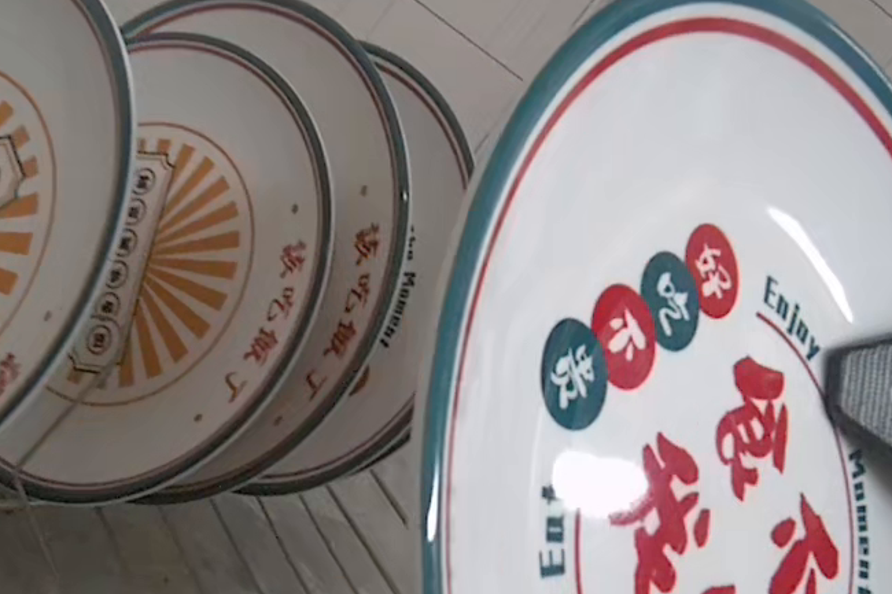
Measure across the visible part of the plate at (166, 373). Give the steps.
Physical span ≈ 16.8 cm
Edge pixels: (107, 501), (263, 63)
Span in the image = √((263 − 107)² + (501 − 63)²) = 465 px
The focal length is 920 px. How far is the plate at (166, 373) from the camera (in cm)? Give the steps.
Distance from the camera = focal length × physical span / span in the image = 920 × 16.8 / 465 = 33.2 cm
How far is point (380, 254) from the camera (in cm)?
35.1
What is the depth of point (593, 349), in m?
0.166
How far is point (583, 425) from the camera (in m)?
0.164
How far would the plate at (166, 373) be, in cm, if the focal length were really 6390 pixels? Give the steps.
Distance from the camera = focal length × physical span / span in the image = 6390 × 16.8 / 465 = 230.9 cm
